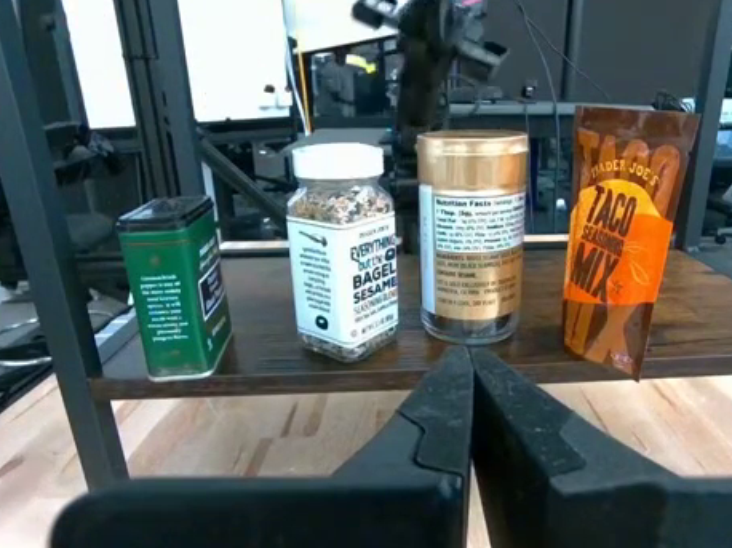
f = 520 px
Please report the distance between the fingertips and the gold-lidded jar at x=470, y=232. 0.167 meters
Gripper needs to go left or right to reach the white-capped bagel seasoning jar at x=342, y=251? left
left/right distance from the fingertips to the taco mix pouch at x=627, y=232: right by 0.086 meters
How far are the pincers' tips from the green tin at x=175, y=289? 0.199 meters
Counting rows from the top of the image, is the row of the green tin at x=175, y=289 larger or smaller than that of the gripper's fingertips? smaller
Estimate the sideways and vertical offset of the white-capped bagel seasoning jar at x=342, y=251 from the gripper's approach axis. left by 0.049 meters; down by 0.021 meters
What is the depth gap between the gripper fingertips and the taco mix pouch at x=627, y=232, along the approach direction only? 0.138 meters
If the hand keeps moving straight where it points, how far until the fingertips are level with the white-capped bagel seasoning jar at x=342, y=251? 0.149 meters
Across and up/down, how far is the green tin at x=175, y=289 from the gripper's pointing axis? left by 0.132 meters; down by 0.039 meters
